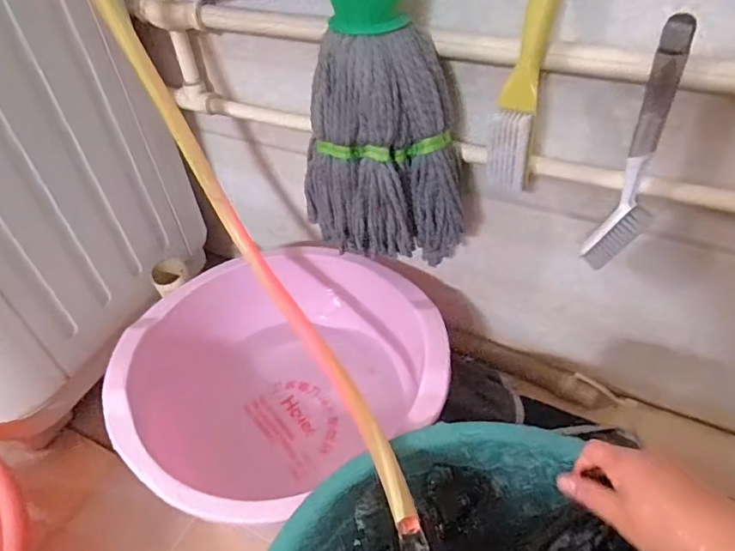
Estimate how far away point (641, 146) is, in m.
0.453
